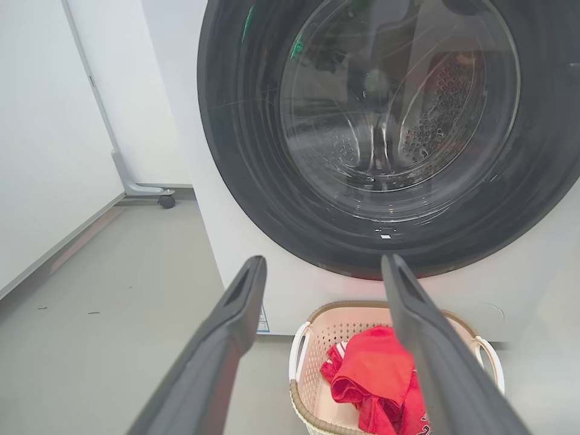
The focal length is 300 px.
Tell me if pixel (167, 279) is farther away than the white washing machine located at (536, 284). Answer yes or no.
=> yes
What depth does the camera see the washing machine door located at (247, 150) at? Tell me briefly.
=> 395 millimeters from the camera.
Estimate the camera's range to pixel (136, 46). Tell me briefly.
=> Approximately 901 millimeters.
